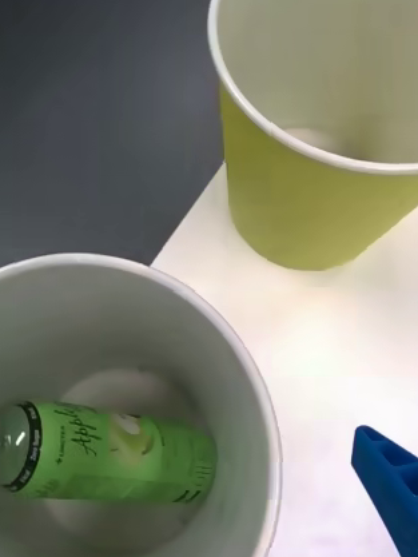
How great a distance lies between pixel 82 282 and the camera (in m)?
0.29

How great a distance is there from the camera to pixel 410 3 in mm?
412

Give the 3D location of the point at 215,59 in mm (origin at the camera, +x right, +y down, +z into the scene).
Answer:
(4, -132, 321)

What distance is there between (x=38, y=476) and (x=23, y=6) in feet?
5.52

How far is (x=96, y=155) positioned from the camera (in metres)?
1.44

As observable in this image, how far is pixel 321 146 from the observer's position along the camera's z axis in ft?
1.83

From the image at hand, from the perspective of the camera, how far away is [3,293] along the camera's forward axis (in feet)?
0.93

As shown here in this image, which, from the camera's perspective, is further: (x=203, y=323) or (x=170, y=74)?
(x=170, y=74)

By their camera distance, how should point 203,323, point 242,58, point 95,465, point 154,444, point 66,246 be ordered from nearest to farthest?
point 203,323, point 95,465, point 154,444, point 242,58, point 66,246

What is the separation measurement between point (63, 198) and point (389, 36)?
3.594ft

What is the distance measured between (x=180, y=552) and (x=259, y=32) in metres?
0.39

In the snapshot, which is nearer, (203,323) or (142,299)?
(203,323)

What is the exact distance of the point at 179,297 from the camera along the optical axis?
271 mm

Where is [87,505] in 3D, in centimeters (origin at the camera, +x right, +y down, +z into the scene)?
(-10.4, 19.5, 43.5)

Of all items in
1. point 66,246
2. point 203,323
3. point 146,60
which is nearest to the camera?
point 203,323

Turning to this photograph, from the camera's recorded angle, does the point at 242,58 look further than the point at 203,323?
Yes

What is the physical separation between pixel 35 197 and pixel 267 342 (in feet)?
3.53

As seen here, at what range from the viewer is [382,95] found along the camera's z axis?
48.8 centimetres

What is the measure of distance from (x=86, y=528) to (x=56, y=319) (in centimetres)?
20.3

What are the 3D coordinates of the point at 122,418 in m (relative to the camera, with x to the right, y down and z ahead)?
(-0.062, 0.100, 0.367)

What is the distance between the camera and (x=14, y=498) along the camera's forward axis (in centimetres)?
38.0

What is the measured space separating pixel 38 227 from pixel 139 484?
3.669 ft

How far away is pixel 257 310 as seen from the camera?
0.51m
